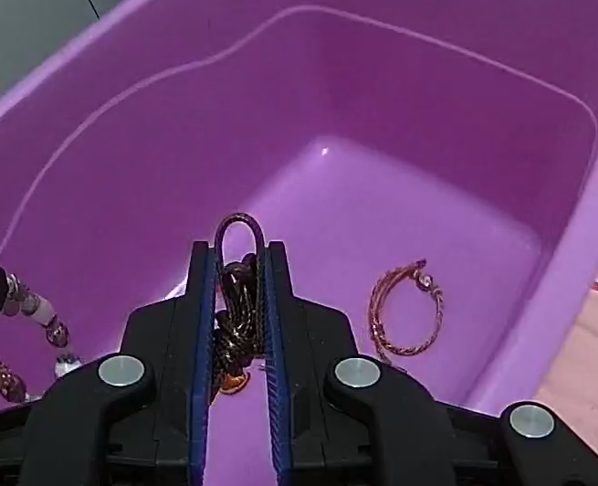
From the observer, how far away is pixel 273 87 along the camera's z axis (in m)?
0.372

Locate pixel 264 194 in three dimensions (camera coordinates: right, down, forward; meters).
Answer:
(-0.026, -0.036, 0.416)

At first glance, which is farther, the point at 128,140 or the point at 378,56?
the point at 378,56

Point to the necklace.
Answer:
[236,320]

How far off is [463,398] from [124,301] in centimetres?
22.2

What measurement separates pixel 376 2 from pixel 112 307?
256 mm

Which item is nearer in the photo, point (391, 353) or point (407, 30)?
point (407, 30)

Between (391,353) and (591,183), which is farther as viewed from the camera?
(391,353)

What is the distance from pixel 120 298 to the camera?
1.168 ft

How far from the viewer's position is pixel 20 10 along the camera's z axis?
3.490 feet

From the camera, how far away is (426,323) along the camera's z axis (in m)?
0.344

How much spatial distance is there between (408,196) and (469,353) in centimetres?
12.4

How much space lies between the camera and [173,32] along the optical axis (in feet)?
0.963

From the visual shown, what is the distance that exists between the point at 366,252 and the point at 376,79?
11.6 cm

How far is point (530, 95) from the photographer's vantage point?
11.28 inches

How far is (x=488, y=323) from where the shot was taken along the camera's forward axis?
33.6 cm

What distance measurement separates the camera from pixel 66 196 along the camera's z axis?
0.952ft

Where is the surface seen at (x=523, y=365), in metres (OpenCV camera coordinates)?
(0.060, 0.035, 0.141)
